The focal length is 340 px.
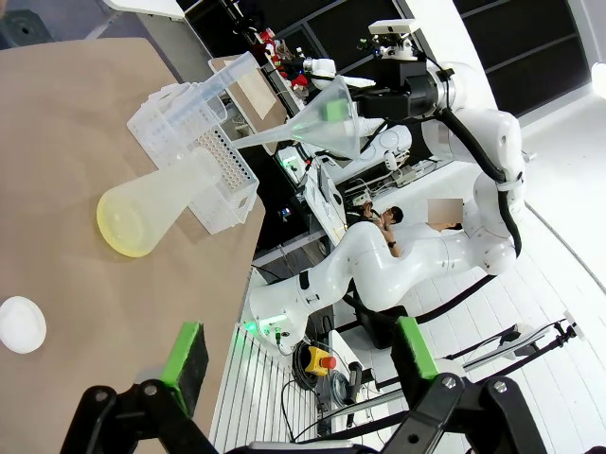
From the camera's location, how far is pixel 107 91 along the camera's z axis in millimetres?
510

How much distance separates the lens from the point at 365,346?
9.926 feet

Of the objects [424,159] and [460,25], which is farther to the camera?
[424,159]

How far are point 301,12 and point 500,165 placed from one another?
441.6 centimetres

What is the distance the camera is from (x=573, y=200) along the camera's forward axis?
107.71 inches

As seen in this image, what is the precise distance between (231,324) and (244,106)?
139.9 centimetres

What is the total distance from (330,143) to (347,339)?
3.045 metres

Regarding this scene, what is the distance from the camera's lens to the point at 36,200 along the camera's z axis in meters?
0.309

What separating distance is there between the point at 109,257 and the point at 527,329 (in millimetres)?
1305

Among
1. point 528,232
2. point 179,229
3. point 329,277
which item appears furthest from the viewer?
point 528,232

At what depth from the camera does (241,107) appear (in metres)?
1.649

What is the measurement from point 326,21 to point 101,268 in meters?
4.606

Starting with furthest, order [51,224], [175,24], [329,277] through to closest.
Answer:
[175,24]
[329,277]
[51,224]

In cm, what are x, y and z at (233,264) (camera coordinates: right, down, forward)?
(-13.6, 6.1, 67.2)

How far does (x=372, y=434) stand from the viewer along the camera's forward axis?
3.704ft

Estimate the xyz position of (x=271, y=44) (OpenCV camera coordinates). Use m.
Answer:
(-0.349, -2.166, 3.503)

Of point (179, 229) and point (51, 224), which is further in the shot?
point (179, 229)

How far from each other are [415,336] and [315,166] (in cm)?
234.1

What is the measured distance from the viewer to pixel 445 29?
3.585 m

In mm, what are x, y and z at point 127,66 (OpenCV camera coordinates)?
(-371, -356, 602)

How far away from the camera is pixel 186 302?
49.1cm

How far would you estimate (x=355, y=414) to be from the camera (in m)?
1.062

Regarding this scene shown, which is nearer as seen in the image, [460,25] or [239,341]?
[239,341]
